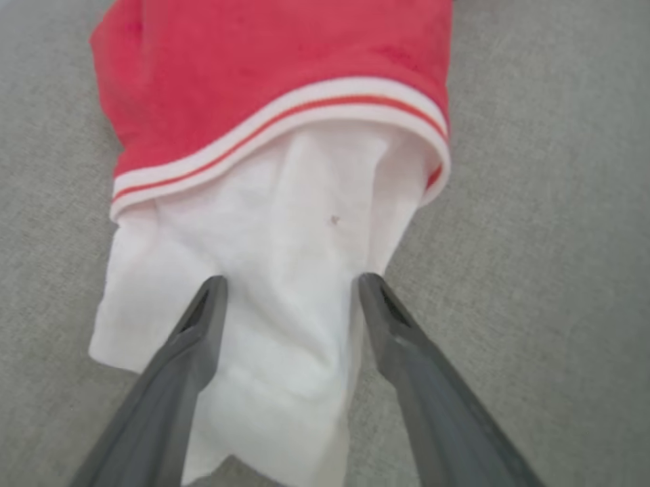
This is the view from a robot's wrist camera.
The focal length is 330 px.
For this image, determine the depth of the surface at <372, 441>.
118 millimetres
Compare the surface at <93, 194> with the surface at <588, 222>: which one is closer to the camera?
the surface at <93, 194>
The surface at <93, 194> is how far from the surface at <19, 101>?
83 millimetres
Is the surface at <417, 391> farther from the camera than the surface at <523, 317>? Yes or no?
no
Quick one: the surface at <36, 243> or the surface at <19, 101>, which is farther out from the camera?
the surface at <19, 101>
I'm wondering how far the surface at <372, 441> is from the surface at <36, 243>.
153 millimetres
